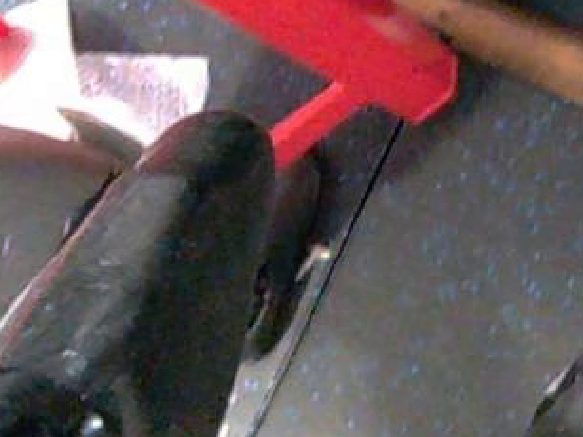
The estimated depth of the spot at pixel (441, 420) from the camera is 24.5 inches.
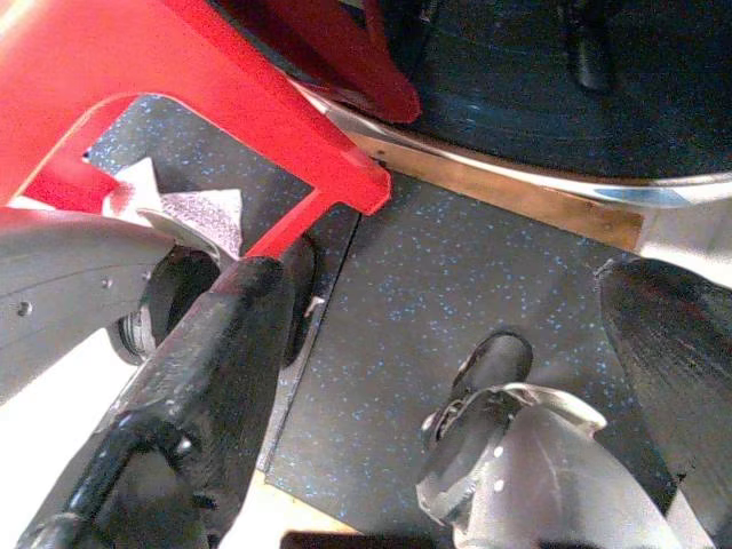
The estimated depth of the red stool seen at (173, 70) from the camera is 10.4 inches.
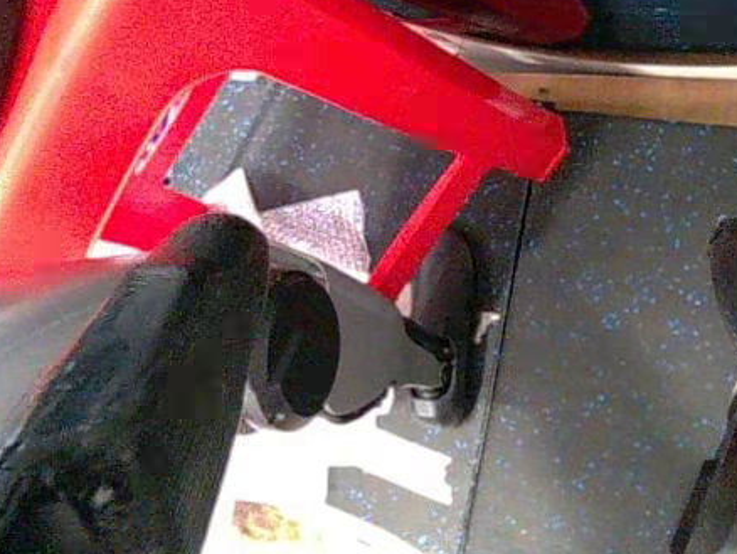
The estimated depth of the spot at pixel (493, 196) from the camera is 25.5 inches.
